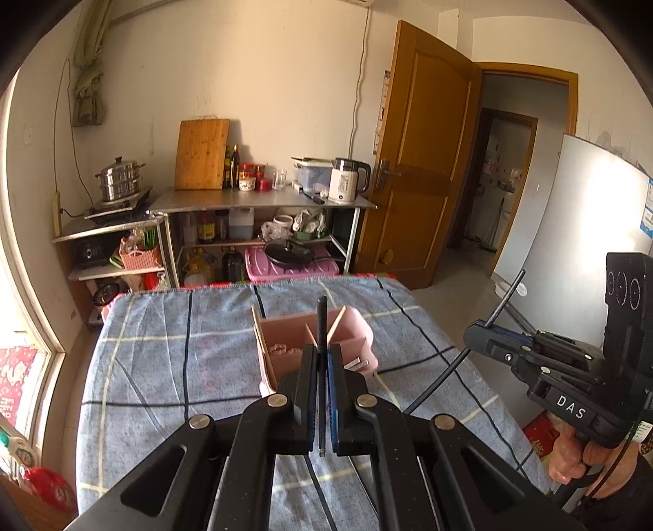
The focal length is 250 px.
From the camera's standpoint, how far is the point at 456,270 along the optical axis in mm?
2539

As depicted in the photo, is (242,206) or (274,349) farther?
(242,206)

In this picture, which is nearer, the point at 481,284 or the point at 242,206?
the point at 242,206

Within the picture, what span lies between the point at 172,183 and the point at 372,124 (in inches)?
55.25

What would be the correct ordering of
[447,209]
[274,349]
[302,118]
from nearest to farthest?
[274,349]
[302,118]
[447,209]

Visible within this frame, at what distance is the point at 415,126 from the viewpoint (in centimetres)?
122.1

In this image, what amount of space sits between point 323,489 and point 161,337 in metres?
0.404

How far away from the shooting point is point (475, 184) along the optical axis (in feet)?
8.804

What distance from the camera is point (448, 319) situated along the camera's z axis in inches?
69.80

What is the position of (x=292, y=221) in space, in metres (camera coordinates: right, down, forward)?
(-0.204, -0.425, 1.604)

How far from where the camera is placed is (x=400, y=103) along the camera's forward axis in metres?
1.112

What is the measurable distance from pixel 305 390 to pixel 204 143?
1564 millimetres

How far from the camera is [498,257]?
7.889 ft

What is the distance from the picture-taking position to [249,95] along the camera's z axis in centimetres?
114.4

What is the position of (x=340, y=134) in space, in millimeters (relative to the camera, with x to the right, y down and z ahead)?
(112, -1018, 1469)

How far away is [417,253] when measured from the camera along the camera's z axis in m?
1.826

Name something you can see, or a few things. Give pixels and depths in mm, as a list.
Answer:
- blue-grey woven cloth (163, 368): 365 mm

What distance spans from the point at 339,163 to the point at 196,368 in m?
1.164
